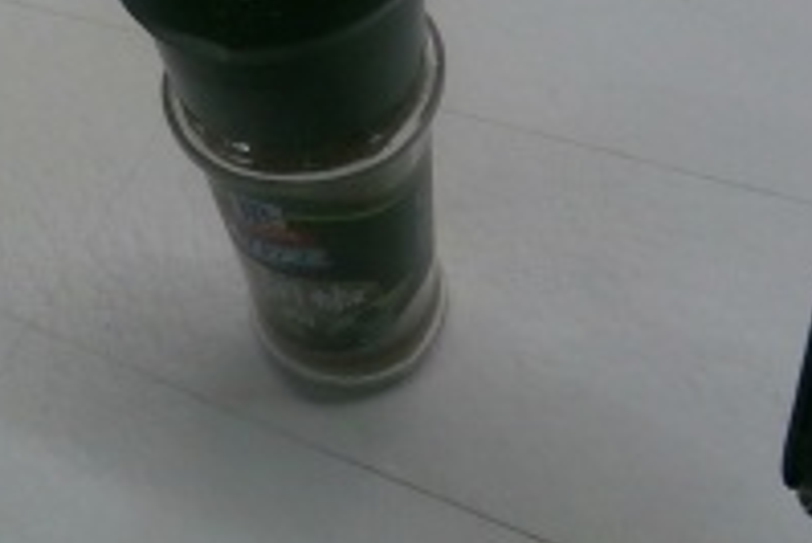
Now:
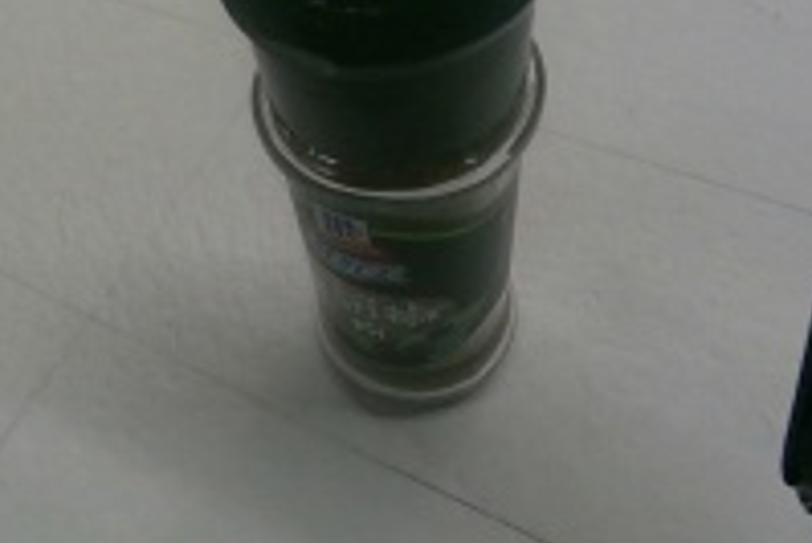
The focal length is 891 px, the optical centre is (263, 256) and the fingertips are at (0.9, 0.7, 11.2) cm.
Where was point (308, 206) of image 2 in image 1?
[226, 196]
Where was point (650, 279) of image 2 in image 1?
[576, 254]
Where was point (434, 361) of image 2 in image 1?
[366, 345]
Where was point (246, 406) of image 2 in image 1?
[187, 402]
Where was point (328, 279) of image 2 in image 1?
[254, 269]
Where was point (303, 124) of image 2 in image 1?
[212, 114]
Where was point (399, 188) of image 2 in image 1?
[308, 170]
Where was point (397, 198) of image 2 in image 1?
[307, 180]
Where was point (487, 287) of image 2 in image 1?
[410, 268]
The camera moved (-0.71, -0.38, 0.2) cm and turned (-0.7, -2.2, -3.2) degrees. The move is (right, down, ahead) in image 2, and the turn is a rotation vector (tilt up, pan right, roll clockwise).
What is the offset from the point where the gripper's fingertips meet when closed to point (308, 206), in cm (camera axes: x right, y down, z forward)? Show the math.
Same point in image 1: (226, 196)
Lens distortion: small
Corrected for the turn = (226, 196) rotated by (0.7, 2.2, 3.2) degrees = (264, 184)
Shift in x = 264 - 308 = -44 px
Pixels from centre = 264 - 263 = 1 px
Depth = (focal length * move right - pixels from centre * move ahead) / shift = (891 * (-0.71) - 1 * 0.2) / (-44) = (-632.61 - 0.2) / (-44) = -632.81 / (-44) = 14.4 cm
Right of the camera = (x - centre x) * depth / focal length = (308 - 263) * 14.4 / 891 = 0.7 cm
Down from the camera = (y - centre y) * depth / focal length = (206 - 256) * 14.4 / 891 = -0.8 cm
Offset = (right, down, depth) - fingertips = (0.7, -0.8, 14.4) - (0.9, 0.7, 11.2) = (-0.2, -1.5, 3.2) cm
Between the fingers? no
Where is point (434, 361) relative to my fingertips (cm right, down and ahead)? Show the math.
Same point in image 1: (366, 345)
Lens distortion: small
Corrected for the turn = (366, 345) rotated by (0.7, 2.2, 3.2) degrees = (396, 341)
Shift in x = 396 - 434 = -38 px
Pixels from centre = 396 - 263 = 133 px
Depth = (focal length * move right - pixels from centre * move ahead) / shift = (891 * (-0.71) - 133 * 0.2) / (-38) = (-632.61 - 26.6) / (-38) = -659.21 / (-38) = 17.3 cm
Right of the camera = (x - centre x) * depth / focal length = (434 - 263) * 17.3 / 891 = 3.3 cm
Down from the camera = (y - centre y) * depth / focal length = (361 - 256) * 17.3 / 891 = 2.0 cm
Offset = (right, down, depth) - fingertips = (3.3, 2.0, 17.3) - (0.9, 0.7, 11.2) = (2.4, 1.3, 6.1) cm
Between the fingers? no
